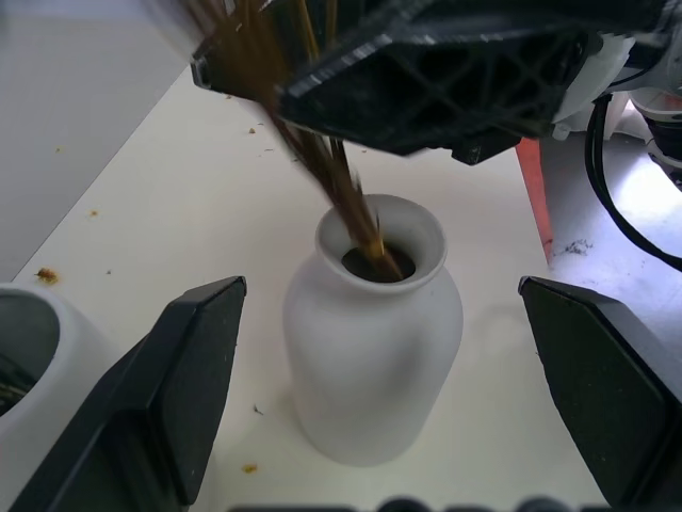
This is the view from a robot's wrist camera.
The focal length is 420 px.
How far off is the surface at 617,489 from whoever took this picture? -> 0.068 metres.
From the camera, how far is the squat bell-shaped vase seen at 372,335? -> 0.157 metres.
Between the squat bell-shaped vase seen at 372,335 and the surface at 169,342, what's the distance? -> 0.098 metres.
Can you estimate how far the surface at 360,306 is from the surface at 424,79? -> 0.098 metres.
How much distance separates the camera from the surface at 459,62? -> 0.067 metres.
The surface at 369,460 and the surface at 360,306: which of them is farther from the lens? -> The surface at 369,460.
